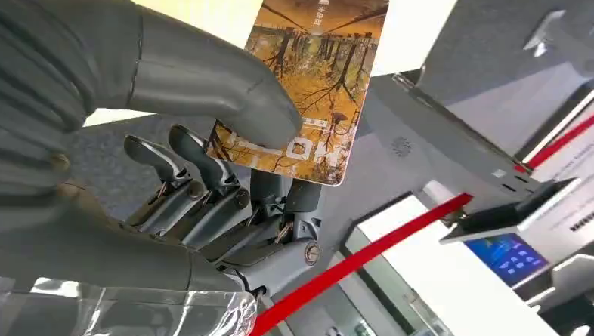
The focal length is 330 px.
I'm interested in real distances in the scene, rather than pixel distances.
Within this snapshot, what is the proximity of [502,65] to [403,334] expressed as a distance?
272.8 cm

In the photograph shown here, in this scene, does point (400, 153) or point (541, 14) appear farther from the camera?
point (541, 14)

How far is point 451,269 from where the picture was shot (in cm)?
310.7

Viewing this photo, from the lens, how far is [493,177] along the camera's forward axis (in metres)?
1.21

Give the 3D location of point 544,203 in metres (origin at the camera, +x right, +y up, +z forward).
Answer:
(0.796, -0.114, 1.048)

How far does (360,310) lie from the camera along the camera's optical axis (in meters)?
3.49

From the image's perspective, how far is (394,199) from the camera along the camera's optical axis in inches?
147.57

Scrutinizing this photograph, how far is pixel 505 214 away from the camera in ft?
3.57

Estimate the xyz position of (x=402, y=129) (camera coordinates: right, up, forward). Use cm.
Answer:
(44.9, 16.5, 140.4)

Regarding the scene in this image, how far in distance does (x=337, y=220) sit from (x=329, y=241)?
1.451ft

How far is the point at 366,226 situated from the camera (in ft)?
11.61

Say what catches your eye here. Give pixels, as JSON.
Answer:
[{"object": "card", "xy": [306, 84]}]

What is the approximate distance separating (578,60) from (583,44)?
4.51 inches

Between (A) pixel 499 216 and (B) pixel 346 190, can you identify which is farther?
(B) pixel 346 190

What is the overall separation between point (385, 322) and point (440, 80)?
246.8 centimetres

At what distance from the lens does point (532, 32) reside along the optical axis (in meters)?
2.77

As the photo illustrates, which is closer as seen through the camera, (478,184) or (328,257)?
(478,184)

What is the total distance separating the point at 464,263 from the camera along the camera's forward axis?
317.5 centimetres
